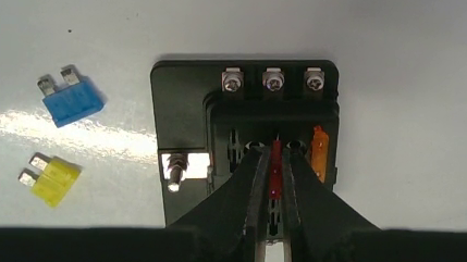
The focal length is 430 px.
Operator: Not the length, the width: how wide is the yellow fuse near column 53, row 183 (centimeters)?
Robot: 1.9 centimeters
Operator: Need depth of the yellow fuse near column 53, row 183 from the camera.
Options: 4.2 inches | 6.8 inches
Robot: 6.8 inches
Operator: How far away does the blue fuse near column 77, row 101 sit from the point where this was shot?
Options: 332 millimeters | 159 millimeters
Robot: 159 millimeters
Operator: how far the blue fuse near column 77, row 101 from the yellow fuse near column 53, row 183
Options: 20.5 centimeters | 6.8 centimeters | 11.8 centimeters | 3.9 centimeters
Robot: 3.9 centimeters
